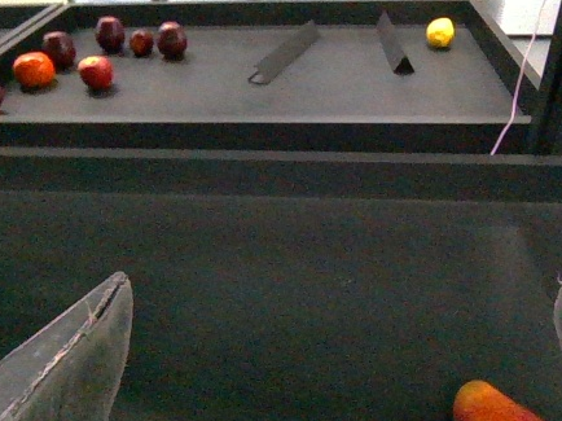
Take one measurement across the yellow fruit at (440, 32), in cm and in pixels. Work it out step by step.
Physical span ≈ 8.3 cm
Edges: (440, 17), (440, 49)
Span in pixels = 49 - 17 = 32 px
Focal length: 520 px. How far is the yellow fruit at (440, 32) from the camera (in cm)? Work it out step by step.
Depth = focal length · physical span / span in pixels = 520 · 8.3 / 32 = 134.9 cm
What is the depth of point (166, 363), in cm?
56.7
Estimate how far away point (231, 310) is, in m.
0.630
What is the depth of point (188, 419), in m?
0.513
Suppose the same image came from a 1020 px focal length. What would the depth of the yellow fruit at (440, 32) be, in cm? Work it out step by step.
Depth = focal length · physical span / span in pixels = 1020 · 8.3 / 32 = 264.6 cm
